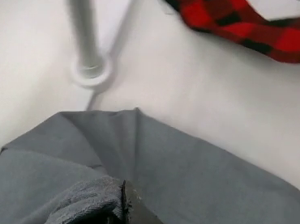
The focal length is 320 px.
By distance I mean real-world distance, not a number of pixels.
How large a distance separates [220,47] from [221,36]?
0.104 ft

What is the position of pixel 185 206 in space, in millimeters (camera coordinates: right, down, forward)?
(40, 109, 360)

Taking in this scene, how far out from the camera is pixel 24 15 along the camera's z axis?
0.458 meters

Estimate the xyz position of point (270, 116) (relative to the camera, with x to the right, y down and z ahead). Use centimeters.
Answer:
(15.8, 0.6, 43.0)

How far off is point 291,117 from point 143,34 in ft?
0.756

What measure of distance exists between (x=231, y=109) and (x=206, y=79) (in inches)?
2.08

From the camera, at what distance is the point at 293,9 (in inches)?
19.59

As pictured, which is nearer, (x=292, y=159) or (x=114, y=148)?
(x=114, y=148)

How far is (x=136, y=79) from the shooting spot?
17.15 inches

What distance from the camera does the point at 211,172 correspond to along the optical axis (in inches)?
14.88

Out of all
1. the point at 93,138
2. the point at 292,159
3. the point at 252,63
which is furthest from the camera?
the point at 252,63

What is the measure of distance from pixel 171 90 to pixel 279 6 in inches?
8.49

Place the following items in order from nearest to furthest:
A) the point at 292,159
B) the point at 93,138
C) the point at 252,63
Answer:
the point at 93,138 → the point at 292,159 → the point at 252,63

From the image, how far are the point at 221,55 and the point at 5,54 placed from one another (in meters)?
0.300

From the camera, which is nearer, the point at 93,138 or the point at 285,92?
the point at 93,138

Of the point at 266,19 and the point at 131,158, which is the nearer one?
the point at 131,158

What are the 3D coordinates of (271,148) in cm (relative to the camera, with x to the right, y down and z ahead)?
(15.5, 4.7, 41.5)

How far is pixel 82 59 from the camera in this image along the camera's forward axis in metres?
0.376

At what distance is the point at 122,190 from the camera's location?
12.5 centimetres

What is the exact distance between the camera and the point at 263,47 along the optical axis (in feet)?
1.311

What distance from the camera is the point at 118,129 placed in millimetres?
379

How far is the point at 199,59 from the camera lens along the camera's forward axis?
452mm

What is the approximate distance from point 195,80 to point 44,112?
0.675 feet
